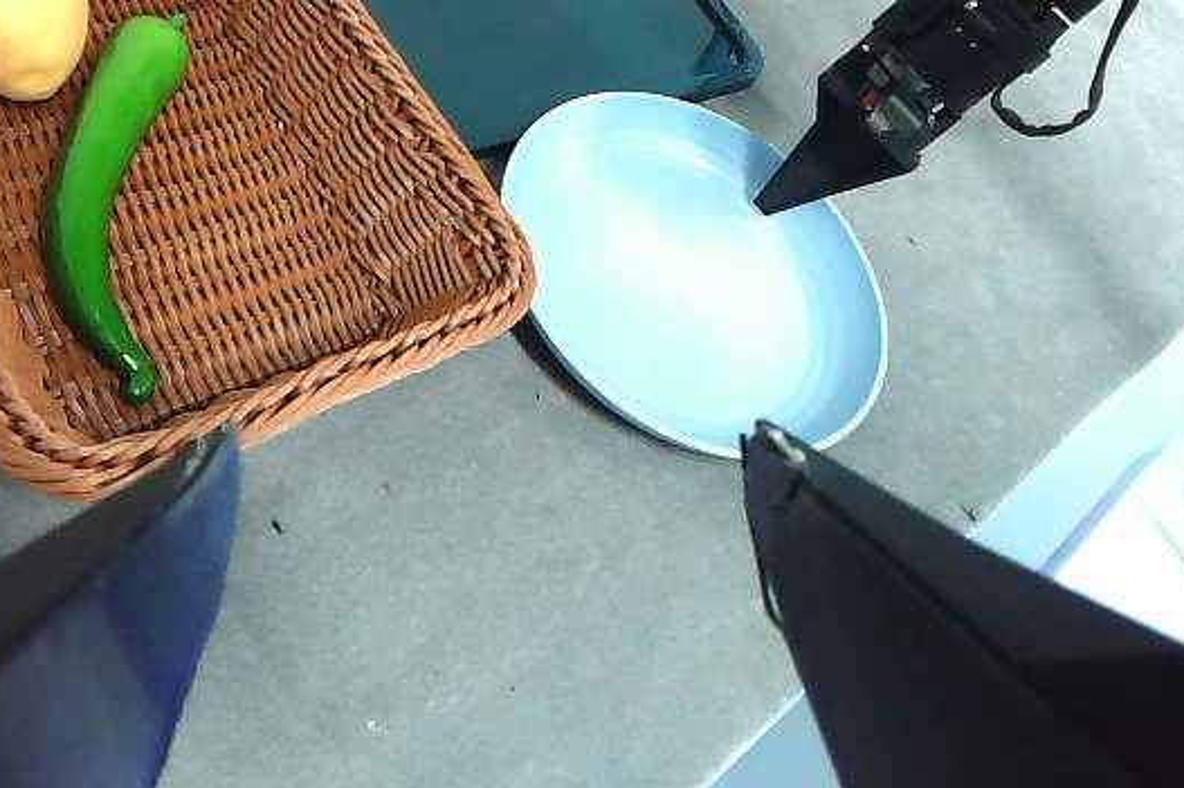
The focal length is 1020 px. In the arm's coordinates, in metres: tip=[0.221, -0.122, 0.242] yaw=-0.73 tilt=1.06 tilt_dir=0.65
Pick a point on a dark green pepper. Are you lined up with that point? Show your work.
Dark green pepper: pixel (99, 194)
Going straight down, the gripper lands: below the picture
Gap right in the picture ≈ -0.086 m
Gap up in the picture ≈ 0.183 m
Picture right, in the arm's axes = (cos(yaw), sin(yaw)) = (cos(-0.73), sin(-0.73)) = (0.745, -0.667)
Picture up, in the arm's axes = (-sin(yaw), cos(yaw)) = (0.667, 0.745)
Move = gap right × picture right + gap up × picture up = -0.086 × (0.745, -0.667) + 0.183 × (0.667, 0.745) = (0.058, 0.194) m
Target = tip + move = (0.221, -0.122) + (0.058, 0.194) = (0.279, 0.072) m
Distance to move = √(0.058² + 0.194²) = 0.202 m
Lined up (within 0.02 m)? 0.202 ≥ 0.02, so no
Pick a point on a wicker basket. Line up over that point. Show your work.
Wicker basket: pixel (414, 194)
Going straight down, the gripper lands: below the picture
Gap right in the picture ≈ 0.027 m
Gap up in the picture ≈ 0.210 m
Picture right, in the arm's axes = (cos(yaw), sin(yaw)) = (cos(-0.73), sin(-0.73)) = (0.745, -0.667)
Picture up, in the arm's axes = (-sin(yaw), cos(yaw)) = (0.667, 0.745)
Move = gap right × picture right + gap up × picture up = 0.027 × (0.745, -0.667) + 0.210 × (0.667, 0.745) = (0.160, 0.138) m
Target = tip + move = (0.221, -0.122) + (0.160, 0.138) = (0.381, 0.016) m
Distance to move = √(0.160² + 0.138²) = 0.211 m
Lined up to begin with (within 0.02 m)? 0.211 ≥ 0.02, so no
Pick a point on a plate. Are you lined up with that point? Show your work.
Plate: pixel (681, 277)
Going straight down, the gripper lands: below the picture
Gap right in the picture ≈ 0.170 m
Gap up in the picture ≈ 0.236 m
Picture right, in the arm's axes = (cos(yaw), sin(yaw)) = (cos(-0.73), sin(-0.73)) = (0.745, -0.667)
Picture up, in the arm's axes = (-sin(yaw), cos(yaw)) = (0.667, 0.745)
Move = gap right × picture right + gap up × picture up = 0.170 × (0.745, -0.667) + 0.236 × (0.667, 0.745) = (0.284, 0.062) m
Target = tip + move = (0.221, -0.122) + (0.284, 0.062) = (0.505, -0.060) m
Distance to move = √(0.284² + 0.062²) = 0.291 m
Lined up (within 0.02 m)? 0.291 ≥ 0.02, so no
